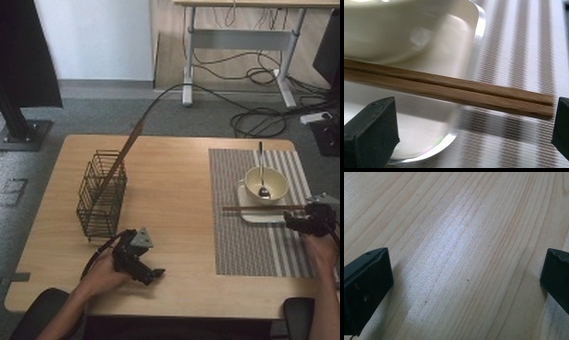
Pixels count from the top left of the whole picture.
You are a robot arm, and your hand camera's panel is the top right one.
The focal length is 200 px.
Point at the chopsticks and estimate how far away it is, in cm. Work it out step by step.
Position in the image: (415, 84)
Edges: (406, 92), (410, 71)
Span in pixels = sqrt((410 - 406)^2 + (92 - 71)^2) = 21 px
True span: about 1.3 cm
Distance from the camera = focal length * true span / span in pixels = 200 * 1.3 / 21 = 12.4 cm
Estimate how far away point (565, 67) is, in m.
0.163
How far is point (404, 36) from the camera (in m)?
0.108
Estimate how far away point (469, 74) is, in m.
0.146
